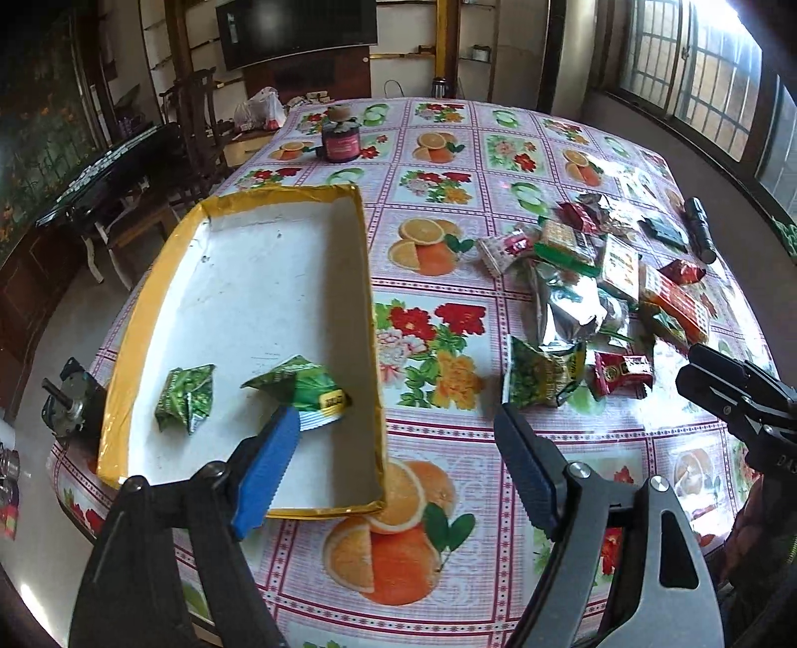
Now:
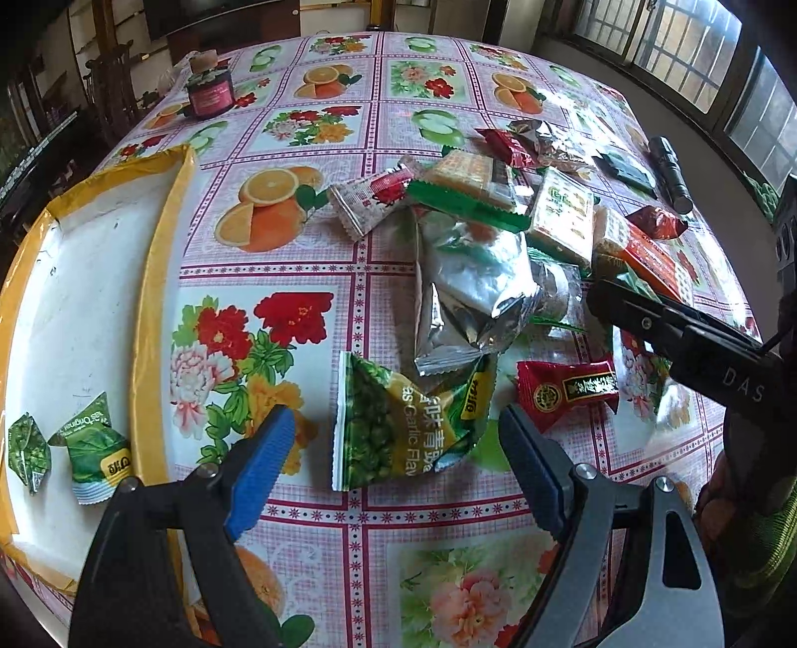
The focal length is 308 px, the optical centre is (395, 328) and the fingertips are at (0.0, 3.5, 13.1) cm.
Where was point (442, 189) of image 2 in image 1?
[553, 250]
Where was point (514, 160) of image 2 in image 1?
[584, 227]
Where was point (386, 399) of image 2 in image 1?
[535, 357]
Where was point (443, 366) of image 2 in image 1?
[555, 350]
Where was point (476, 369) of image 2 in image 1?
[575, 349]
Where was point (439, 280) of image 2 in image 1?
[552, 303]
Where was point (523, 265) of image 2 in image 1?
[595, 298]
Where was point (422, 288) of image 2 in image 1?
[541, 308]
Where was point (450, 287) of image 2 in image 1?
[557, 307]
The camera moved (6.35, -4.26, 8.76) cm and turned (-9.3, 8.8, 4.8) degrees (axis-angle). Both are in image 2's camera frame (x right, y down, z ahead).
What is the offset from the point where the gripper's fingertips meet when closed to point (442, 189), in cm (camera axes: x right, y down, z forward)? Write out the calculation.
Same point in image 1: (553, 250)
Lens distortion: too large to triangulate
Estimated depth ≈ 13.7 cm
Right of the camera ≈ 2.3 cm
Down from the camera ≈ -6.7 cm
Offset = (right, down, depth) - fingertips = (2.3, -6.7, 13.7) - (0.0, 3.5, 13.1) = (2.3, -10.2, 0.6) cm
Would closing now pinch that exact spot? no
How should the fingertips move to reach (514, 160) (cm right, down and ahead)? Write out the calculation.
Same point in image 1: (584, 227)
Lens distortion: too large to triangulate
Estimated depth ≈ 21.0 cm
Right of the camera ≈ 9.8 cm
Down from the camera ≈ -13.7 cm
Offset = (right, down, depth) - fingertips = (9.8, -13.7, 21.0) - (0.0, 3.5, 13.1) = (9.8, -17.2, 7.9) cm
Would closing now pinch that exact spot? no
